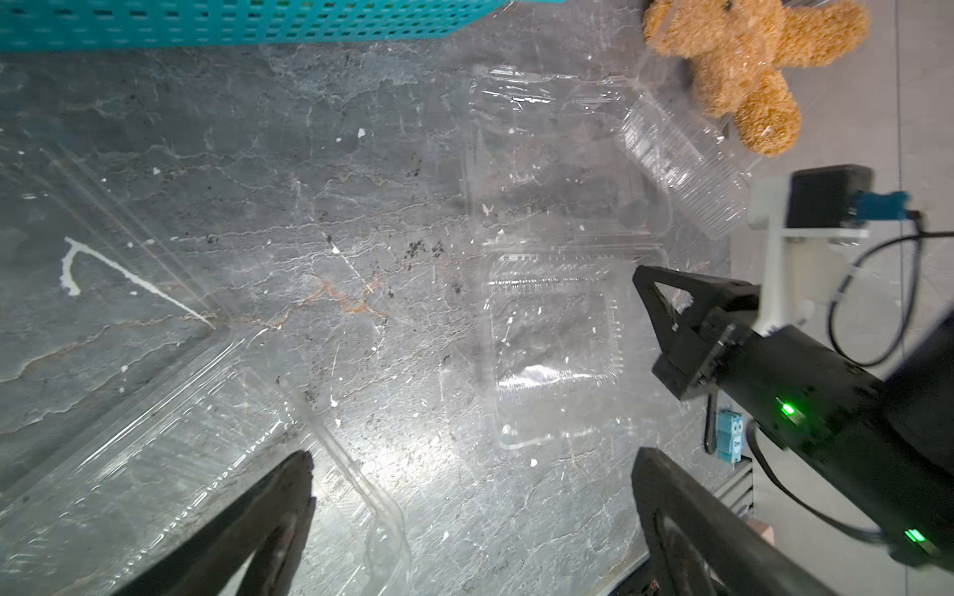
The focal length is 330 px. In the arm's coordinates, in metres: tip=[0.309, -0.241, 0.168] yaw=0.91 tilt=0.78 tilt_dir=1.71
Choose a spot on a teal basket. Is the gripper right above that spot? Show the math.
Teal basket: pixel (94, 34)
Where the gripper would land: (346, 379)
Offset right in the image ~ -0.114 m
Offset up in the image ~ 0.158 m
Image right, in the arm's axes = (cos(yaw), sin(yaw)) = (cos(0.91), sin(0.91)) = (0.614, 0.790)
Image up, in the arm's axes = (-sin(yaw), cos(yaw)) = (-0.790, 0.614)
Move = offset right * image right + offset up * image up = -0.114 * (0.614, 0.790) + 0.158 * (-0.790, 0.614) = (-0.195, 0.007) m
Target = tip + move = (0.309, -0.241) + (-0.195, 0.007) = (0.114, -0.234) m
Distance to move = sqrt((-0.195)**2 + 0.007**2) = 0.195 m
Lined up (within 0.02 m)? 0.195 >= 0.02, so no
